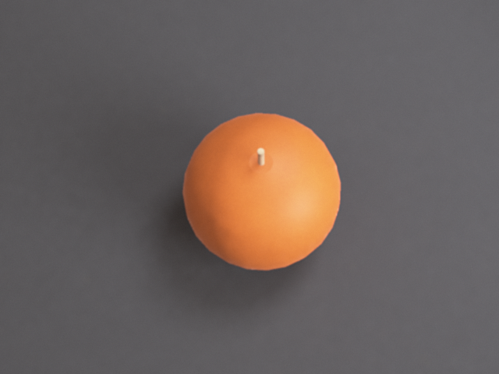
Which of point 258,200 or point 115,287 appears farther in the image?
point 115,287

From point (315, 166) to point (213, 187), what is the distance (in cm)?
4.0

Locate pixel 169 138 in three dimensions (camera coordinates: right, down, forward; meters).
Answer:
(-0.036, -0.022, 0.434)

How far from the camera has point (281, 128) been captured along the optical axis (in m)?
0.375

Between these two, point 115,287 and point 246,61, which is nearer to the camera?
point 115,287

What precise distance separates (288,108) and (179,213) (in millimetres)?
69

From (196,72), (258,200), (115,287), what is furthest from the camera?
(196,72)

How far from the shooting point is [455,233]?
41.4 cm

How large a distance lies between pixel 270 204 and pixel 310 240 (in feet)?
0.081

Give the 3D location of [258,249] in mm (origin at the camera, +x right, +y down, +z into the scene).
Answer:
(3, 24, 369)

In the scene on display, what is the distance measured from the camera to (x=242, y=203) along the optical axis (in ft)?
1.190

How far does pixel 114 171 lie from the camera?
0.428 m

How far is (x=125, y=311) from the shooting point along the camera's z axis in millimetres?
404

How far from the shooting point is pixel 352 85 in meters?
0.442

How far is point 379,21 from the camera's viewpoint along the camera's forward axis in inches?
17.89

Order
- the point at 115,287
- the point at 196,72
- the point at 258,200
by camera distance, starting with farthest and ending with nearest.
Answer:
the point at 196,72, the point at 115,287, the point at 258,200

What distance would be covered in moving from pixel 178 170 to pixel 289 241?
0.080 metres

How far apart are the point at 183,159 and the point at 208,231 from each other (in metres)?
0.065

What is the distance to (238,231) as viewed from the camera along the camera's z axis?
1.200 feet

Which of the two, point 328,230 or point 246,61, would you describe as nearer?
point 328,230

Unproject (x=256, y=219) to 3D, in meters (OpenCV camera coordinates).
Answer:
(0.002, 0.012, 0.363)

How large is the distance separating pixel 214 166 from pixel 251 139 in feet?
0.058

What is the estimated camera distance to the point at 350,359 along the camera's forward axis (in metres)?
0.394
